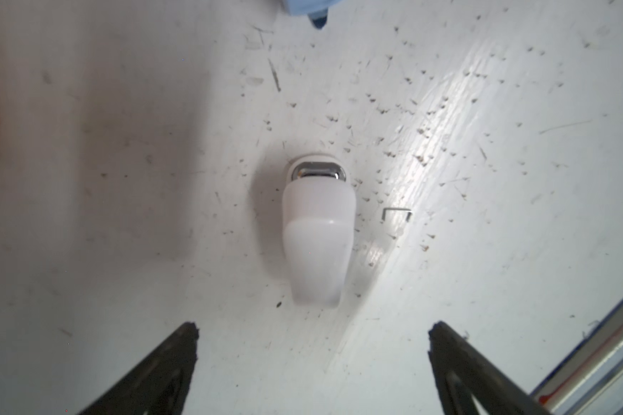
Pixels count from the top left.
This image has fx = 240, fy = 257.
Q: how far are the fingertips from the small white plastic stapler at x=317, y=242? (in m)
From the end effector fingertips to the small white plastic stapler at x=317, y=242 it is 0.040 meters.
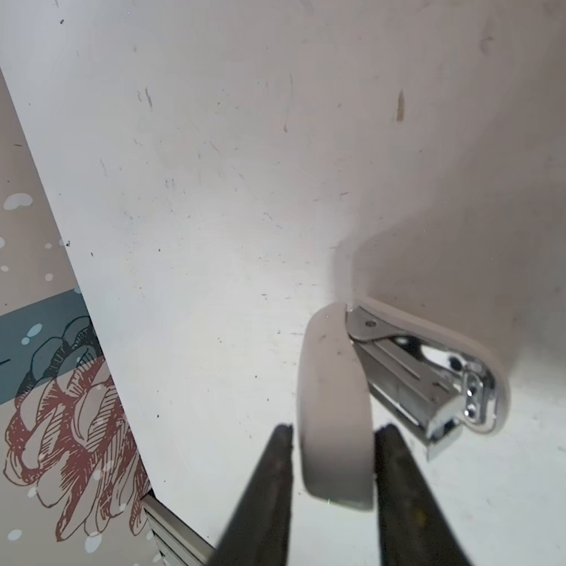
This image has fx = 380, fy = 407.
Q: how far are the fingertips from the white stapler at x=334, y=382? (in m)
From the end effector fingertips to the white stapler at x=334, y=382 it is 0.015 meters.
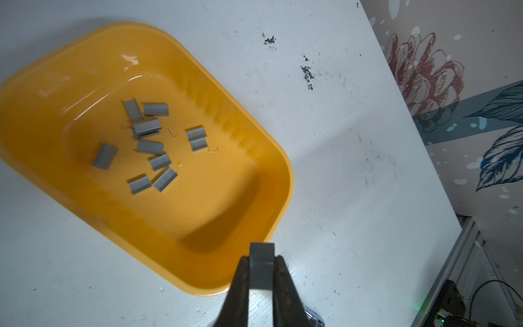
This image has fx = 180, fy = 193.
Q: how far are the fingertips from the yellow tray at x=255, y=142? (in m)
From the end effector fingertips to the yellow tray at x=255, y=142 it is 0.159 meters.
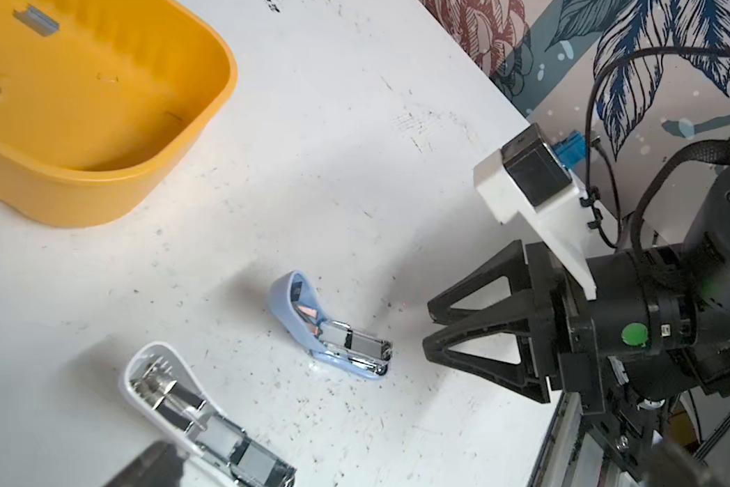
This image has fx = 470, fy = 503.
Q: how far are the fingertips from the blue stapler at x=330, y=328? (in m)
From the end effector fingertips to the blue stapler at x=330, y=328 it is 0.231 meters.
